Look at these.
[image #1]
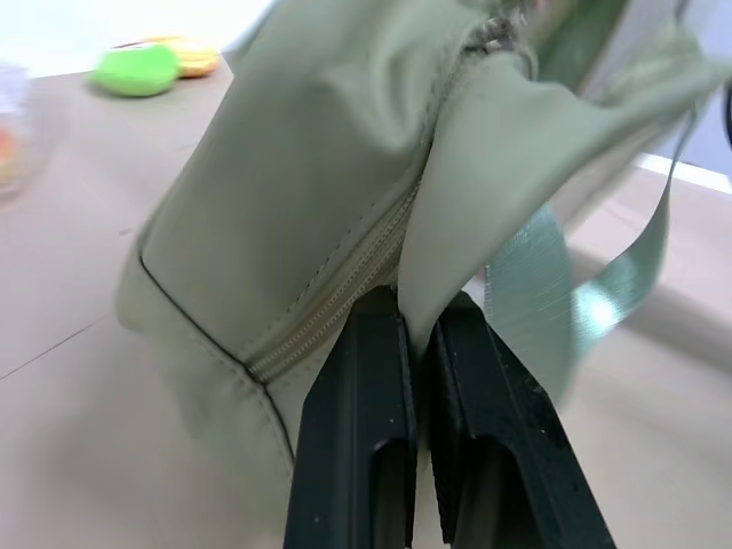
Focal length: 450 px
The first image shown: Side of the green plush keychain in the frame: left.
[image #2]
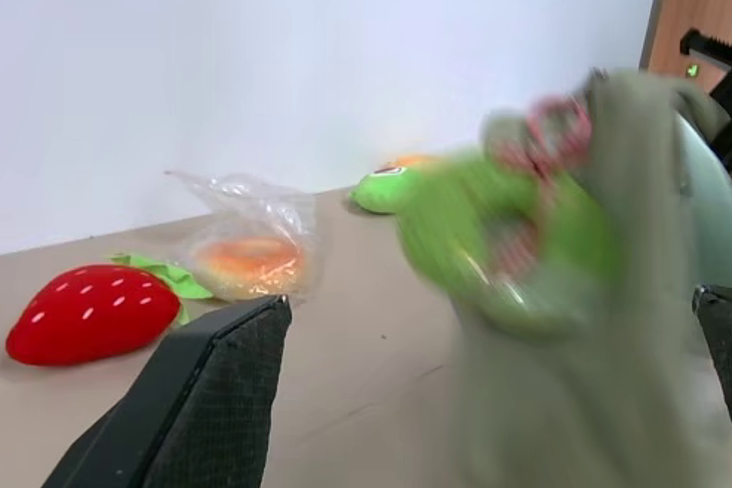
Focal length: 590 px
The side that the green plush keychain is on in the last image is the right.
